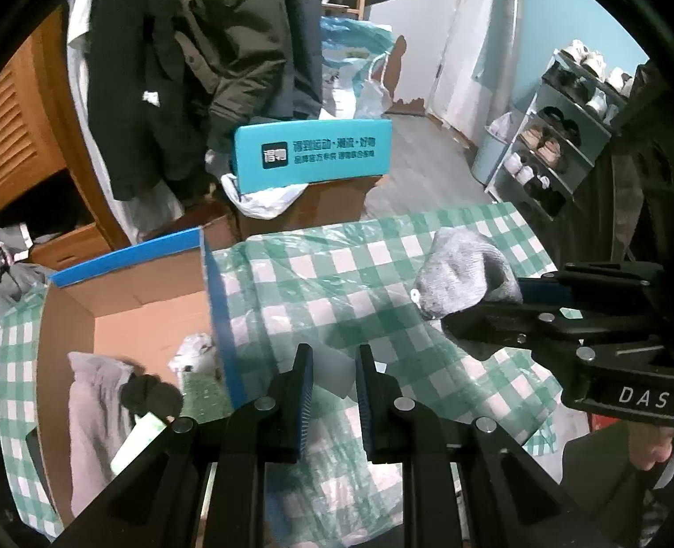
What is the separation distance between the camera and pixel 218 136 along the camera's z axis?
0.415m

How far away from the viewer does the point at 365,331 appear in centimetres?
33.1

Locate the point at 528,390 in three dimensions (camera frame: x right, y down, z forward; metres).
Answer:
(0.282, 0.167, 0.298)

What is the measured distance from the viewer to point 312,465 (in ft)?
0.727

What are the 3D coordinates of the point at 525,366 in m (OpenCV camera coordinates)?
(0.291, 0.139, 0.326)

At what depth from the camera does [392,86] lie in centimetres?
140.9

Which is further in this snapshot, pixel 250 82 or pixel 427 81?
pixel 427 81

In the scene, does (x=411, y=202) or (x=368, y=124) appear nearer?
(x=368, y=124)

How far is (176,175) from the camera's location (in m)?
0.468

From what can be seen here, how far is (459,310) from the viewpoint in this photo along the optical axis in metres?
0.103

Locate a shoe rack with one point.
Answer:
(553, 147)

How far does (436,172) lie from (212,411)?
134.4 centimetres

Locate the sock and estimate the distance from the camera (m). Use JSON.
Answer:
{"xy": [461, 275], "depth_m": 0.099}

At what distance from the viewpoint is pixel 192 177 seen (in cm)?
72.5

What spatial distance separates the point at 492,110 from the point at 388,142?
1100 mm

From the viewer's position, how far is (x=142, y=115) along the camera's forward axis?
34.7 centimetres

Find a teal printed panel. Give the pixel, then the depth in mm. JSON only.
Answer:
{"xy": [314, 153], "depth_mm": 504}

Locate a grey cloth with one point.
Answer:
(90, 404)

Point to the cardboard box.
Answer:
(217,302)

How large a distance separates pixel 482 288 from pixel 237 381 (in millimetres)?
212

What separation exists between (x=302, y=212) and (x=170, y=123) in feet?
1.193
